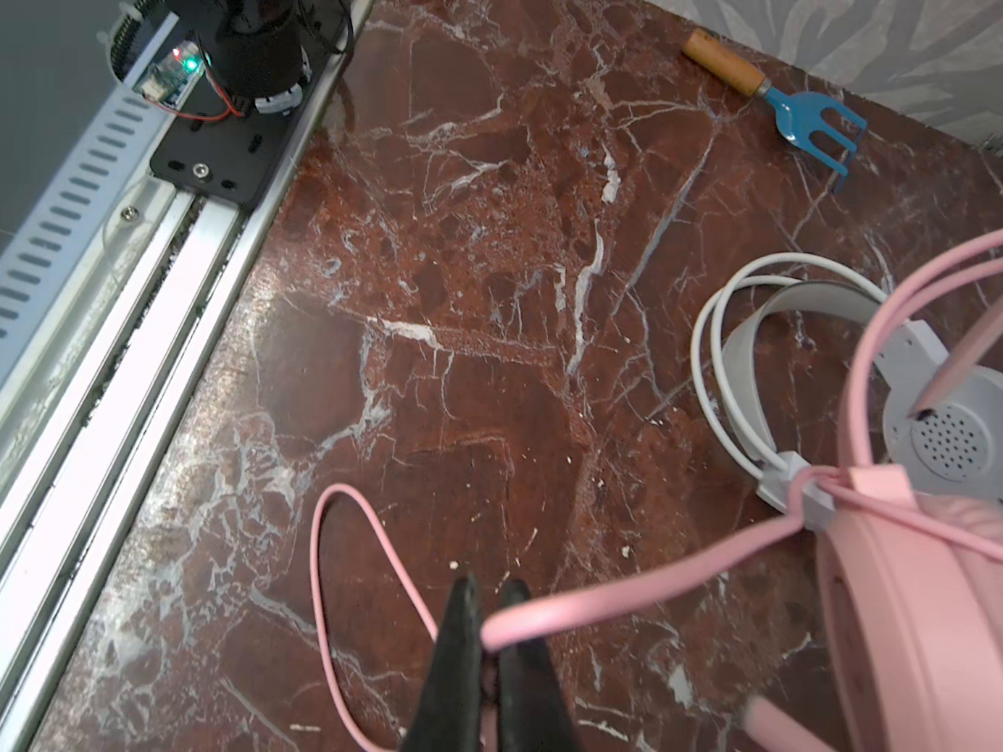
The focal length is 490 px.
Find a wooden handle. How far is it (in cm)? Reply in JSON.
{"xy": [706, 50], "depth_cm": 46.7}
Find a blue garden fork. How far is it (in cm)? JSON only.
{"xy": [802, 107], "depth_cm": 46.6}
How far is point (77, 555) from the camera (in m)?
0.261
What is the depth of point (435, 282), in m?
0.353
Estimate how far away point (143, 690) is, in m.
0.249
